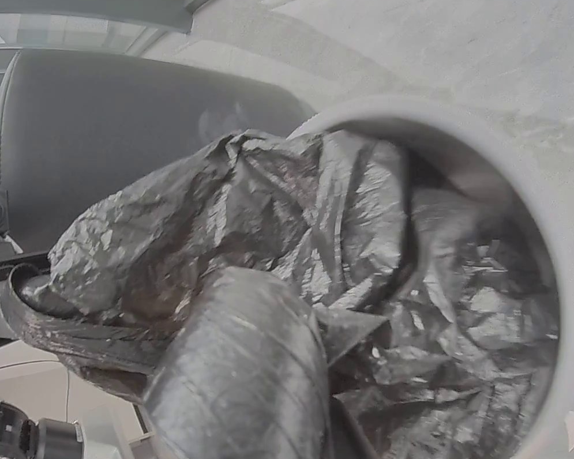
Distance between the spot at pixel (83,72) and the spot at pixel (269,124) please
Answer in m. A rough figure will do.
0.24 m

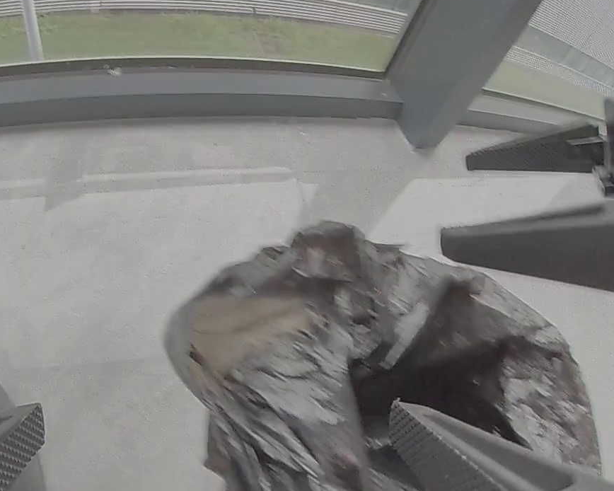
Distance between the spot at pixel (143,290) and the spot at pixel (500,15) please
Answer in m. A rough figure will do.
0.62 m

